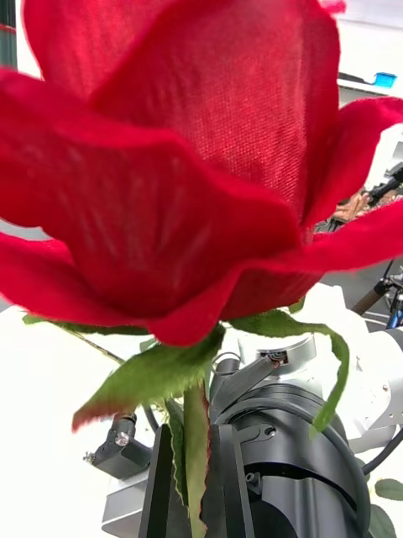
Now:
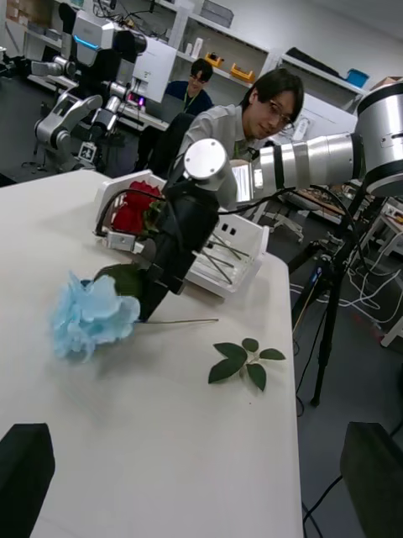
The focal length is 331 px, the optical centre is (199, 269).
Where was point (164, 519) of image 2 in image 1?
out of view
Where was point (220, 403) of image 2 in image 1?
out of view
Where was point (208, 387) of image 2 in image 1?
out of view
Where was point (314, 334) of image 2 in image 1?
hidden
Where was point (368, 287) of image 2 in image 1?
out of view
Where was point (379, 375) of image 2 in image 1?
out of view
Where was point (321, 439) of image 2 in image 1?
out of view
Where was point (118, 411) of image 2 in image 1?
out of view
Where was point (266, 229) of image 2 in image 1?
[338, 291]
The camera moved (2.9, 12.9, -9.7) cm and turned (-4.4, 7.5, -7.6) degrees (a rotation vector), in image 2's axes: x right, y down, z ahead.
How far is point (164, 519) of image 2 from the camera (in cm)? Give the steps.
In image 1: out of view, so can't triangulate
Depth ≈ 31.5 cm
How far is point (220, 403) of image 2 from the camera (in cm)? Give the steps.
In image 1: out of view, so can't triangulate
Depth ≈ 46.4 cm
